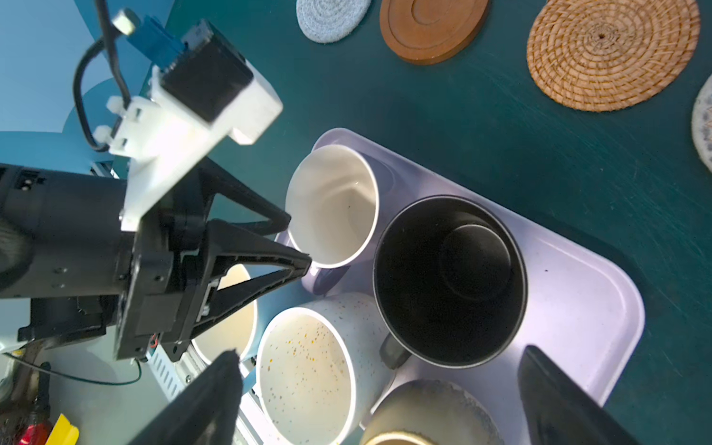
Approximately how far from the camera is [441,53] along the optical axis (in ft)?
0.92

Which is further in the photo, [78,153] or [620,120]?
[78,153]

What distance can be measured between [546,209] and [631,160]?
6.4 centimetres

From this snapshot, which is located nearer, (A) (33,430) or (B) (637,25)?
(B) (637,25)

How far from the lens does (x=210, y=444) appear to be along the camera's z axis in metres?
0.09

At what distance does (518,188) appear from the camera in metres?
0.26

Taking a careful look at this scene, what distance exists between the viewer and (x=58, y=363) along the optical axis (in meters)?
0.60

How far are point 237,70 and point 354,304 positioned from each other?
0.642ft

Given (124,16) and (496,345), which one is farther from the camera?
(496,345)

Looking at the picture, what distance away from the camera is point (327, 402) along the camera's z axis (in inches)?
11.34

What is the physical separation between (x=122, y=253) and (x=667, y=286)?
1.062ft

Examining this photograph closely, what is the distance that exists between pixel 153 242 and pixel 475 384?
251mm

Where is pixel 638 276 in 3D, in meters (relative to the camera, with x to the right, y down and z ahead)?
(0.197, 0.034, 0.218)

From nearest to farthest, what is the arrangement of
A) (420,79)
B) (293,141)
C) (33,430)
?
1. (420,79)
2. (293,141)
3. (33,430)

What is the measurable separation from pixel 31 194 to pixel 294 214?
155 mm

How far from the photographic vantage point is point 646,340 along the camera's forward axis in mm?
217

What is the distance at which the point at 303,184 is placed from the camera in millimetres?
267

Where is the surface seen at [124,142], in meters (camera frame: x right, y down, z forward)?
(-0.107, -0.036, 0.151)

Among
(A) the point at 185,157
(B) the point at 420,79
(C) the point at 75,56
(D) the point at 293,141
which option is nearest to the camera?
(A) the point at 185,157

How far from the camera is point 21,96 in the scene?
489 mm

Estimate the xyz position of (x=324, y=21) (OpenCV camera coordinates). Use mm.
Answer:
(-36, -222, 355)

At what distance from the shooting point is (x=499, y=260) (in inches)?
10.01

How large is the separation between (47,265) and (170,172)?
63 millimetres
